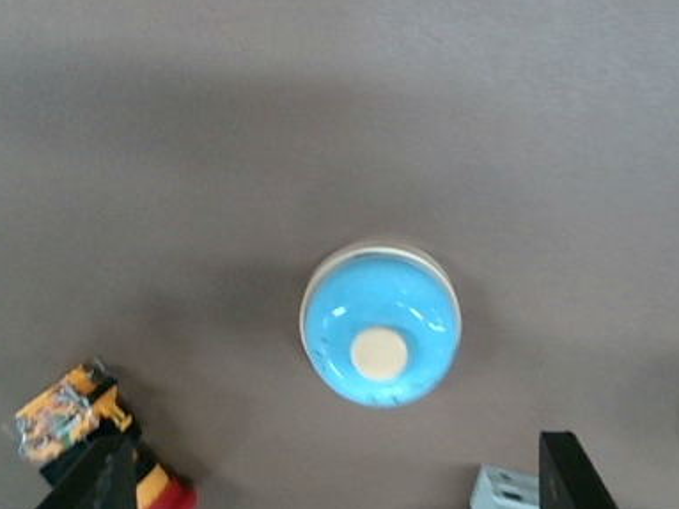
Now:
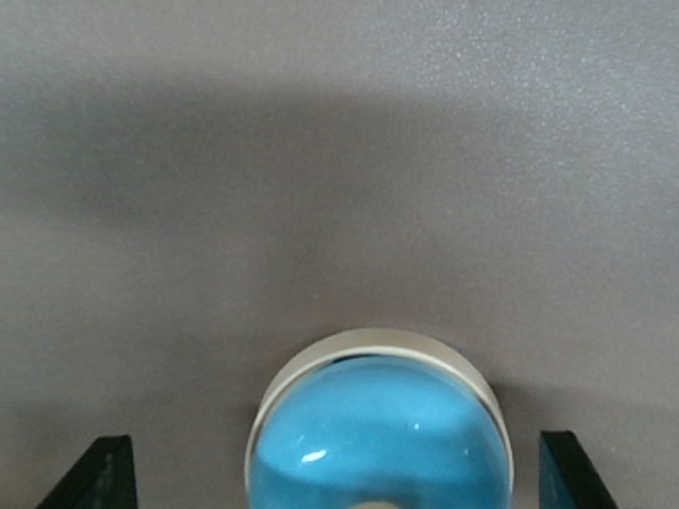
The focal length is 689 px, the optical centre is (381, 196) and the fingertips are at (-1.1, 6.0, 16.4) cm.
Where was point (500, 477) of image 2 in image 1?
[453, 319]
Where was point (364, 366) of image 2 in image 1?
[371, 258]
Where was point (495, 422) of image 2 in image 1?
[451, 294]
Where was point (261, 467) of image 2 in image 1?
[312, 314]
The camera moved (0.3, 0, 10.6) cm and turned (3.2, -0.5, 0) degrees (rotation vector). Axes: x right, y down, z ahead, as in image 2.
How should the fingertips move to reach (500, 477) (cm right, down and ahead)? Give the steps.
Same point in image 1: (453, 319)
Lens distortion: small
Corrected for the turn = (453, 319) rotated by (-3.2, 0.5, 0) degrees = (460, 359)
Disparity in y = 359 − 477 = -118 px
Pixels from centre = 359 − 196 = 163 px
Depth = (focal length × move down − pixels from centre × move ahead) ÷ disparity = (689 × 0 − 163 × 10.6) ÷ (-118) = (0 − 1727.8) ÷ (-118) = -1727.8 ÷ (-118) = 14.6 cm
Right of the camera = (x − centre x) × depth ÷ focal length = (500 − 381) × 14.6 ÷ 689 = 2.5 cm
Down from the camera = (y − centre y) × depth ÷ focal length = (477 − 196) × 14.6 ÷ 689 = 6.0 cm
From the fingertips = (right, down, depth) − fingertips = (2.5, 6.0, 14.6) − (-1.1, 6.0, 16.4) = (3.6, 0.0, -1.8) cm
Between the fingers? maybe
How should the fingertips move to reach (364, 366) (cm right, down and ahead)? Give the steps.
Same point in image 1: (371, 258)
Lens distortion: small
Corrected for the turn = (371, 258) rotated by (-3.2, 0.5, 0) degrees = (377, 297)
Disparity in y = 297 − 366 = -69 px
Pixels from centre = 297 − 196 = 101 px
Depth = (focal length × move down − pixels from centre × move ahead) ÷ disparity = (689 × 0 − 101 × 10.6) ÷ (-69) = (0 − 1070.6) ÷ (-69) = -1070.6 ÷ (-69) = 15.5 cm
Right of the camera = (x − centre x) × depth ÷ focal length = (364 − 381) × 15.5 ÷ 689 = -0.4 cm
Down from the camera = (y − centre y) × depth ÷ focal length = (366 − 196) × 15.5 ÷ 689 = 3.8 cm
From the fingertips = (right, down, depth) − fingertips = (-0.4, 3.8, 15.5) − (-1.1, 6.0, 16.4) = (0.7, -2.2, -0.9) cm
Between the fingers? no
